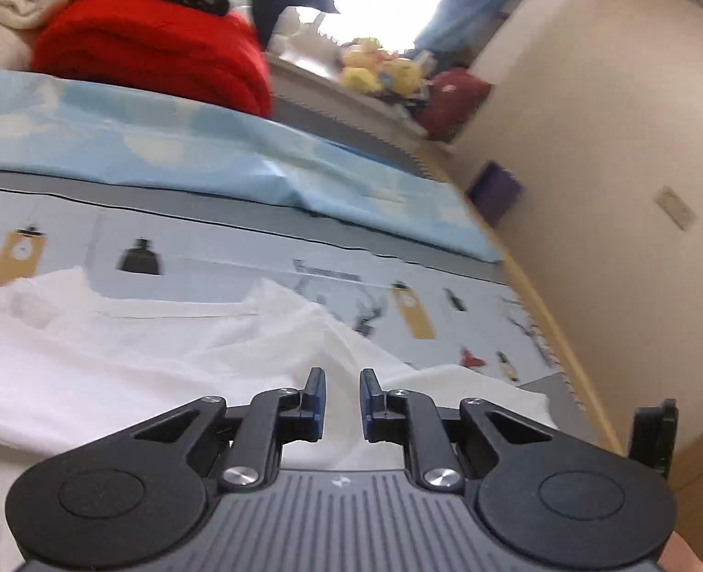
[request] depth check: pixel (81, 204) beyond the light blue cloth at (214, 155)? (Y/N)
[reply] N
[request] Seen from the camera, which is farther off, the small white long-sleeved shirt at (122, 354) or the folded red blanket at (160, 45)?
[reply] The folded red blanket
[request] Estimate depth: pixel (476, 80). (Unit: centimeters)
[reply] 126.0 cm
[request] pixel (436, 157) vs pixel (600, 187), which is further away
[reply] Pixel (436, 157)
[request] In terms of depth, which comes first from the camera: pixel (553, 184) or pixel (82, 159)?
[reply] Pixel (82, 159)
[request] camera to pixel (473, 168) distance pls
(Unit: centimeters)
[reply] 150.9 cm
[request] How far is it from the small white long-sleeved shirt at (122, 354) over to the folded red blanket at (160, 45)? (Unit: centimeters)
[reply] 55.2 cm
